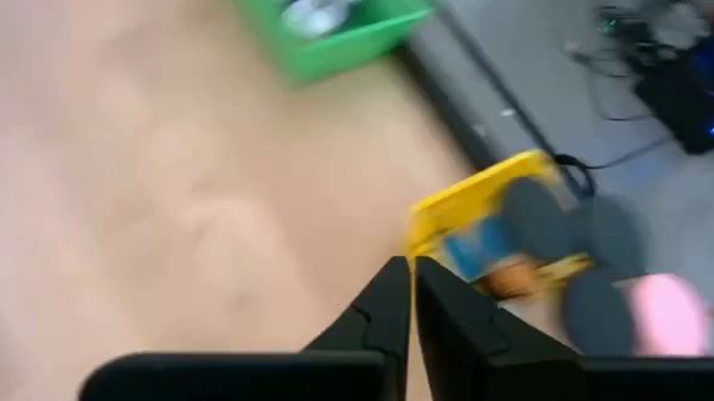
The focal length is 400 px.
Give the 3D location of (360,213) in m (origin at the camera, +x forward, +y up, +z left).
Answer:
(0.278, -0.009, -0.002)

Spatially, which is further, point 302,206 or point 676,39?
point 676,39

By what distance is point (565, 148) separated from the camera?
1.612m

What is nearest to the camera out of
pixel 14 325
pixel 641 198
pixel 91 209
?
pixel 14 325

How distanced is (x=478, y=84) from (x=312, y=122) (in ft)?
4.649

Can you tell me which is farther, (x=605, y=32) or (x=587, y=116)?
(x=605, y=32)

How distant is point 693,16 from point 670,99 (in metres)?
0.544

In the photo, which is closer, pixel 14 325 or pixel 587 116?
pixel 14 325

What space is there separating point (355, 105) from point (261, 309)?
6.55 inches

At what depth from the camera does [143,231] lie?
0.762 feet

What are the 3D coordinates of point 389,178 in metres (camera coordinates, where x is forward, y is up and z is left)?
(0.296, 0.016, -0.024)

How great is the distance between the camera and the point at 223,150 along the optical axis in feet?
0.869

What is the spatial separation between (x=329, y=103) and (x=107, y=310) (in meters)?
0.195

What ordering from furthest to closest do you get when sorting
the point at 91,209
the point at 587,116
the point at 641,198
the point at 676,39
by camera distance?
1. the point at 676,39
2. the point at 587,116
3. the point at 641,198
4. the point at 91,209

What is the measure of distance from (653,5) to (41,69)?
2.760 meters

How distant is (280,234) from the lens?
0.839ft

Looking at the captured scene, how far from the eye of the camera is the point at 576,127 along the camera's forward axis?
1.679 m

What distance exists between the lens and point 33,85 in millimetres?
244

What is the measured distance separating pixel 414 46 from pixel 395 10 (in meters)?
0.031

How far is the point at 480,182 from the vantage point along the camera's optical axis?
0.247m

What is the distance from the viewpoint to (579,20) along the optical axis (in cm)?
198.8

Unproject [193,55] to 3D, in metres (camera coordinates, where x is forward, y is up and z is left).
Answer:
(0.284, 0.102, 0.115)

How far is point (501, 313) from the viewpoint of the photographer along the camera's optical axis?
0.070 meters
